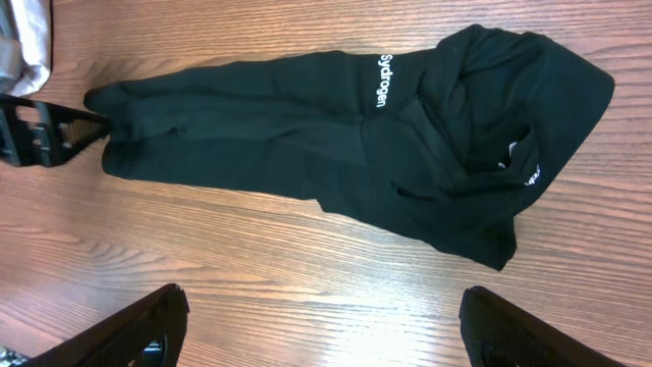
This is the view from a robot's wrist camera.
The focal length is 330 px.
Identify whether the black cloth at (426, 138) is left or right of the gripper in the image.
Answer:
right
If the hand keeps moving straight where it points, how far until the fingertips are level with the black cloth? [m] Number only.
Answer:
0.193
